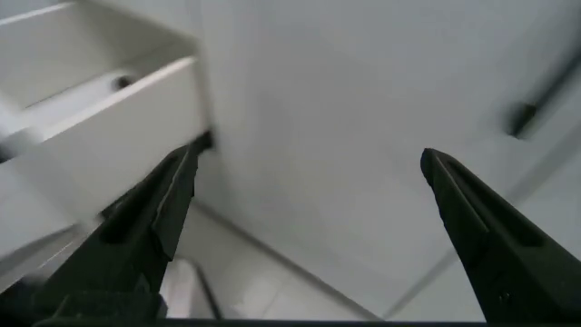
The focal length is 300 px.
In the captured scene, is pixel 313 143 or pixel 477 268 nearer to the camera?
pixel 477 268

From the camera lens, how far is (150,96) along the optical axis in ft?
1.376

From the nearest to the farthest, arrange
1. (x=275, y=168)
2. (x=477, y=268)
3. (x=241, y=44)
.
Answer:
1. (x=477, y=268)
2. (x=241, y=44)
3. (x=275, y=168)

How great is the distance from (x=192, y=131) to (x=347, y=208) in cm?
29.3

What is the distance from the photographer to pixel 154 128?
453mm

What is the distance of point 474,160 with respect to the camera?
0.897ft

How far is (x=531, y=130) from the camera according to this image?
0.232 metres

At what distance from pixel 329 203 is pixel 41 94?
560 millimetres

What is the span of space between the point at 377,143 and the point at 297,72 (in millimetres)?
116

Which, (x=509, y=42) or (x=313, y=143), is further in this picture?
(x=313, y=143)

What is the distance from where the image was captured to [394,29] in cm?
24.1

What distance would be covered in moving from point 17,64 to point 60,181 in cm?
28.4

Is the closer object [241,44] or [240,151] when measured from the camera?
[241,44]

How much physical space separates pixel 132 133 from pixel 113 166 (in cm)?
5.5

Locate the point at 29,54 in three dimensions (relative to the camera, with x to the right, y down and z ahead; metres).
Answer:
(-0.448, -0.186, 0.509)

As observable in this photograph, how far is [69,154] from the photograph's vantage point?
36.1cm

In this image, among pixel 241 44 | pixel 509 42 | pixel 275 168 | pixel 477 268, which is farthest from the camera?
pixel 275 168

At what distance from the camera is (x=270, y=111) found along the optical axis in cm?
38.6

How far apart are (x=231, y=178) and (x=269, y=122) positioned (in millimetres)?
202

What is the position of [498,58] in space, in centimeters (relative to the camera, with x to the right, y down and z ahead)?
(15.3, -7.7, 21.6)

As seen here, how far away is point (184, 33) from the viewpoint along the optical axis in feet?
1.238

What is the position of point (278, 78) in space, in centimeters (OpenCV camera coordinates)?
(-1.3, -9.7, 34.3)

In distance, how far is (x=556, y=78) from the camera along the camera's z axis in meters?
0.204
